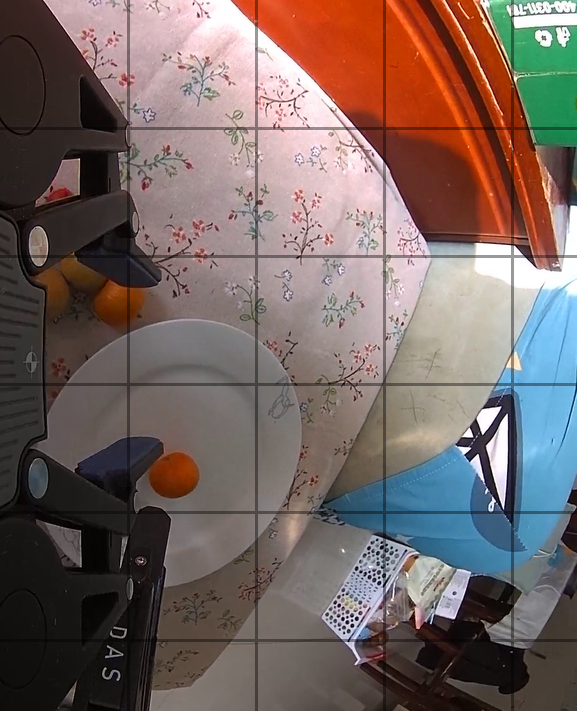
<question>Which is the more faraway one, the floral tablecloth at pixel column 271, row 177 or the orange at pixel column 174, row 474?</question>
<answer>The floral tablecloth.</answer>
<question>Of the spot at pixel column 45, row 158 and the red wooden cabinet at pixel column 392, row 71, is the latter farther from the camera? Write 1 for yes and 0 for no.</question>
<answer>1</answer>
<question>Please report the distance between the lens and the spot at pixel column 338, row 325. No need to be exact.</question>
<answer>343 millimetres.</answer>
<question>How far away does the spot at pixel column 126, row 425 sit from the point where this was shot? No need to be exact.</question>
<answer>231 millimetres.</answer>
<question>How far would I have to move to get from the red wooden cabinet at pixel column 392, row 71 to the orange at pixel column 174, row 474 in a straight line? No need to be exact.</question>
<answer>337 millimetres.</answer>
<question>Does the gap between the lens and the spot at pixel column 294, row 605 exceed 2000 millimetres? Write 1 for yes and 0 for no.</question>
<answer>0</answer>
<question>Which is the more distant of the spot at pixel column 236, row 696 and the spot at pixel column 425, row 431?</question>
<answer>The spot at pixel column 236, row 696.</answer>
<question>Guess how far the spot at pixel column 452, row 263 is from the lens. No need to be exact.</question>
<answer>411 millimetres.</answer>
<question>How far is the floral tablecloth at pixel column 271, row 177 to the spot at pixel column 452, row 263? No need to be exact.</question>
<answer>241 millimetres.</answer>
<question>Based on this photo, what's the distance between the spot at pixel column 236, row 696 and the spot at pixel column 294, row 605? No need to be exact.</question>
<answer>430 millimetres.</answer>
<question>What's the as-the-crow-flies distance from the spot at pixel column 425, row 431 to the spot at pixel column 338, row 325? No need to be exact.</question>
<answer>127 millimetres.</answer>
